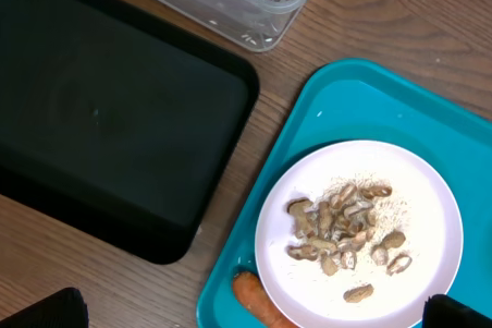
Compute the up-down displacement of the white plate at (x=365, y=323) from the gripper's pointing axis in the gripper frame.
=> Down: 8 inches
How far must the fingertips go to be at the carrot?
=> 9 inches
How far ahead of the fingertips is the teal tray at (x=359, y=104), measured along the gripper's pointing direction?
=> 10 inches
